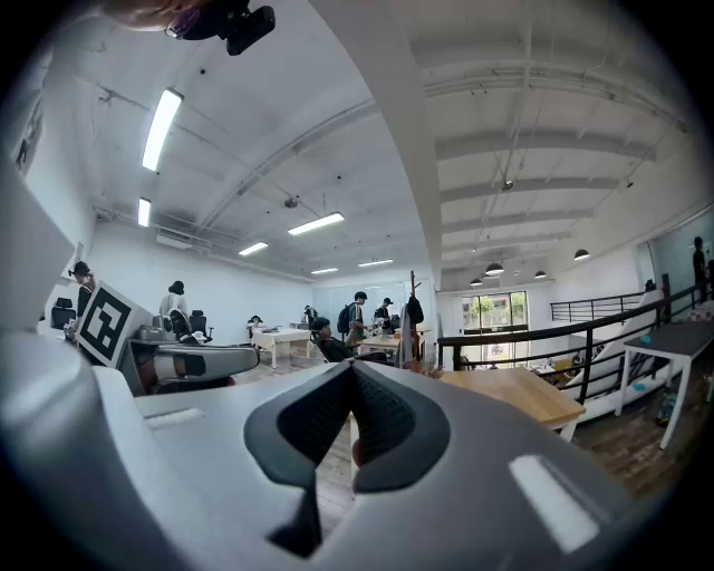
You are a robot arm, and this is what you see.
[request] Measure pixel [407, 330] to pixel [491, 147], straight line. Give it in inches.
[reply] About 120.3 in.
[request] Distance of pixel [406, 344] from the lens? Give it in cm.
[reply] About 173.7 cm.
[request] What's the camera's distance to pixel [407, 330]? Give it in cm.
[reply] About 177.8 cm.
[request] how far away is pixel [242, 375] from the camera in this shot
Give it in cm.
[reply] About 281.2 cm.
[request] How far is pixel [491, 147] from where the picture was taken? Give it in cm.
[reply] About 180.4 cm.
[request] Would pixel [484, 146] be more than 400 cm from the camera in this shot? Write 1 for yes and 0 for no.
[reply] 0
